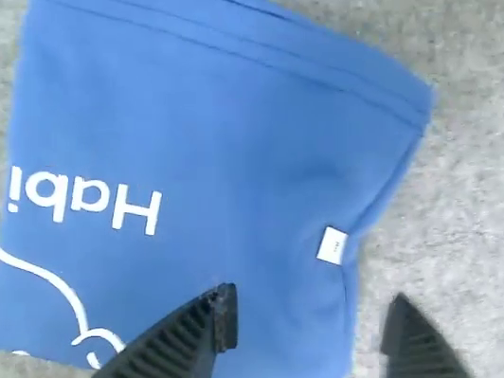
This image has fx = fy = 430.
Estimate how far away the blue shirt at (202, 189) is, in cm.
17.0
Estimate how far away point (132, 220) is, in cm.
17.4
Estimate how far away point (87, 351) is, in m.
0.183
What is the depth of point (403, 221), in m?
0.207
